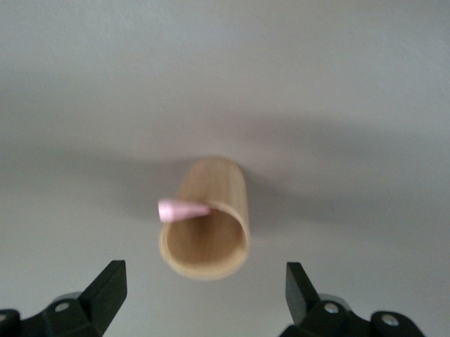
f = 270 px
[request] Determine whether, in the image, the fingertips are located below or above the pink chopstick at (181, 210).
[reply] Below
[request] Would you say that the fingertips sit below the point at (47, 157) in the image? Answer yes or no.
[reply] Yes
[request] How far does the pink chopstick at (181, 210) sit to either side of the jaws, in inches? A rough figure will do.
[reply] 1 left
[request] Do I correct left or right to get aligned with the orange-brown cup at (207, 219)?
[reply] left
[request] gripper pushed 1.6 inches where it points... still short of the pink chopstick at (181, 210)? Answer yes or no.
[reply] Yes
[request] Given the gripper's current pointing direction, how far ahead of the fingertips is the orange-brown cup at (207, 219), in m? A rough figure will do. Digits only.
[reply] 0.18
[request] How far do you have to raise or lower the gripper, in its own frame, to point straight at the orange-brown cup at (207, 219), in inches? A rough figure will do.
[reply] 1 down
